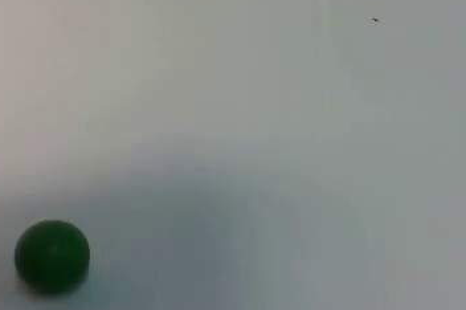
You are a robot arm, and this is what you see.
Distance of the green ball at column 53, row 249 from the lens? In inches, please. 18.3 in.
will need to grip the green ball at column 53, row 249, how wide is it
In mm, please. 42 mm.
